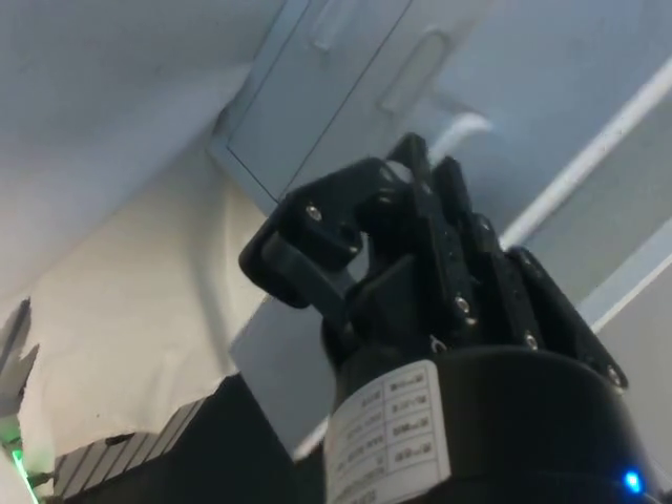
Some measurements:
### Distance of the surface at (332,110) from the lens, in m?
Depth: 0.508 m.

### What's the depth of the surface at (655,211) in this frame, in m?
0.382 m, roughly.

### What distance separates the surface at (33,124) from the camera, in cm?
It's about 44.4 cm away.

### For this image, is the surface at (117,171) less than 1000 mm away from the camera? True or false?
true

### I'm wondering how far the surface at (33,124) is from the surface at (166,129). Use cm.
Somewhere around 10.3 cm.

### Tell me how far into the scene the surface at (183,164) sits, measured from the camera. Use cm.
Maybe 58.2 cm.

